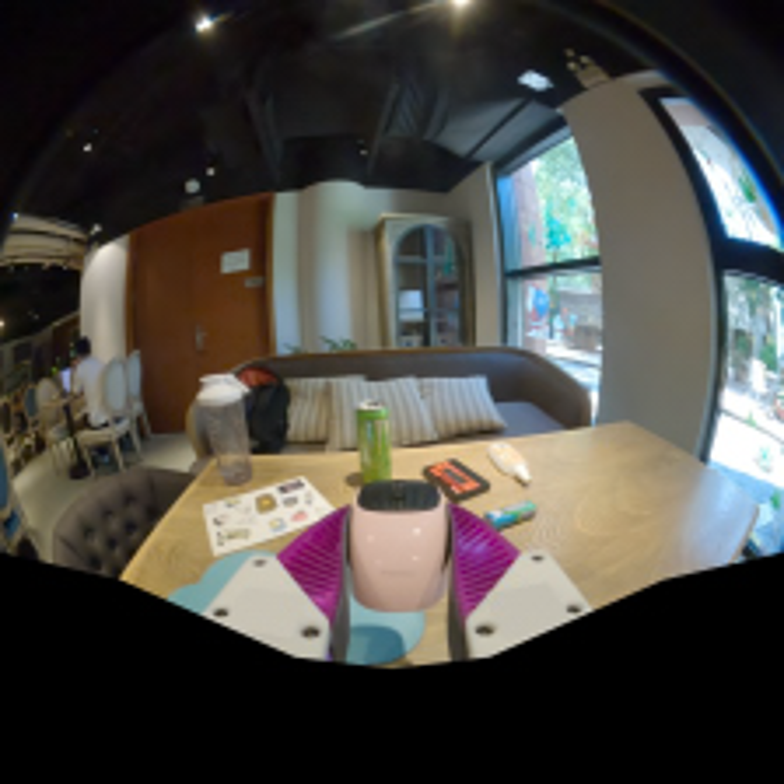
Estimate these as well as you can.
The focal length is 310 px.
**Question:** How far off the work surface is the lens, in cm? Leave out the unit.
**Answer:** 31.1

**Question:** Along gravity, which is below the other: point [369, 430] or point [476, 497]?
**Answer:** point [476, 497]

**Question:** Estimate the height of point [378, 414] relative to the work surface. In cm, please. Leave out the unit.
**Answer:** 13.8

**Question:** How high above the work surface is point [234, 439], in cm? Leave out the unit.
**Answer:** 9.6

